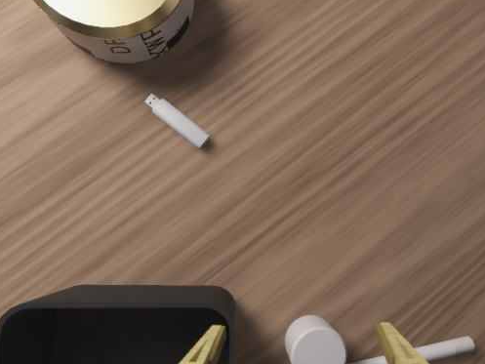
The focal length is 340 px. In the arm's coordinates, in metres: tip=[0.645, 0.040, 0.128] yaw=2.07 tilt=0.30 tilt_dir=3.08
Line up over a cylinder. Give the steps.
Cylinder: pixel (315, 349)
Where the gripper would land: (280, 296)
Gap right in the image ≈ 0.017 m
Gap up in the image ≈ -0.025 m
Image right, in the arm's axes = (cos(yaw), sin(yaw)) = (cos(2.07), sin(2.07)) = (-0.479, 0.878)
Image up, in the arm's axes = (-sin(yaw), cos(yaw)) = (-0.878, -0.479)
Move = gap right * image right + gap up * image up = 0.017 * (-0.479, 0.878) + (-0.025) * (-0.878, -0.479) = (0.014, 0.027) m
Target = tip + move = (0.645, 0.040) + (0.014, 0.027) = (0.659, 0.067) m
Distance to move = sqrt(0.014^2 + 0.027^2) = 0.030 m
Lined up to begin with (within 0.02 m)? 0.030 >= 0.02, so no
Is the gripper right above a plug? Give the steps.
Plug: pixel (177, 121)
Where the gripper would land: (280, 296)
Gap right in the image ≈ -0.062 m
Gap up in the image ≈ 0.111 m
Image right, in the arm's axes = (cos(yaw), sin(yaw)) = (cos(2.07), sin(2.07)) = (-0.479, 0.878)
Image up, in the arm's axes = (-sin(yaw), cos(yaw)) = (-0.878, -0.479)
Move = gap right * image right + gap up * image up = -0.062 * (-0.479, 0.878) + 0.111 * (-0.878, -0.479) = (-0.068, -0.108) m
Target = tip + move = (0.645, 0.040) + (-0.068, -0.108) = (0.577, -0.068) m
Distance to move = sqrt((-0.068)^2 + (-0.108)^2) = 0.128 m
Lined up (within 0.02 m)? 0.128 >= 0.02, so no
